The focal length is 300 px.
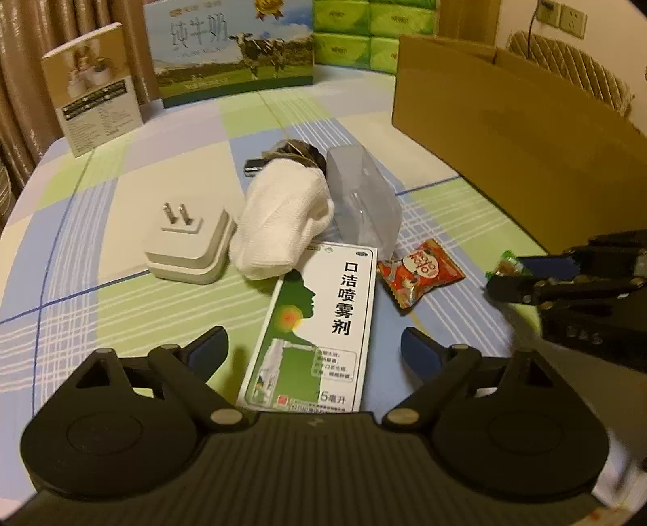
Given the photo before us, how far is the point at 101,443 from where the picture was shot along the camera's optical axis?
0.136ft

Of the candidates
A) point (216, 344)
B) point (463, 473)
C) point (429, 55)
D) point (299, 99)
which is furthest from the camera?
point (299, 99)

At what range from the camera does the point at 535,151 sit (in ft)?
0.635

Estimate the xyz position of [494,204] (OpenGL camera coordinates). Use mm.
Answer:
(183, 54, -266)

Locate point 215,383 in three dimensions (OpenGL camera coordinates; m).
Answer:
(-0.058, -0.074, -0.159)

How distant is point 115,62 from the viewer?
298mm

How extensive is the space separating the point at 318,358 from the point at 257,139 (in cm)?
28.5

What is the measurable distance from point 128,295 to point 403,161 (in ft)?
0.969

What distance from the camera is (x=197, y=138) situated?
1.142ft

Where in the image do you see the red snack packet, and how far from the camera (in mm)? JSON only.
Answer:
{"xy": [419, 272], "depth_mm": 190}

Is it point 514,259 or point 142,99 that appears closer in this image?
point 514,259

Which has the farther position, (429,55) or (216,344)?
(429,55)

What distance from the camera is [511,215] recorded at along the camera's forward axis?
0.248 m

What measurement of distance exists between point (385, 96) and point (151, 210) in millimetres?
398

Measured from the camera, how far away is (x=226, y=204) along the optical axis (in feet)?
0.858

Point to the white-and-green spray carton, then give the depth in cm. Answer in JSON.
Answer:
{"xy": [320, 323], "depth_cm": 15.3}

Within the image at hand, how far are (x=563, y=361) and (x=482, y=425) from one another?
0.585ft

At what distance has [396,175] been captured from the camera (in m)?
0.290

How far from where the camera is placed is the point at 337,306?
0.159m
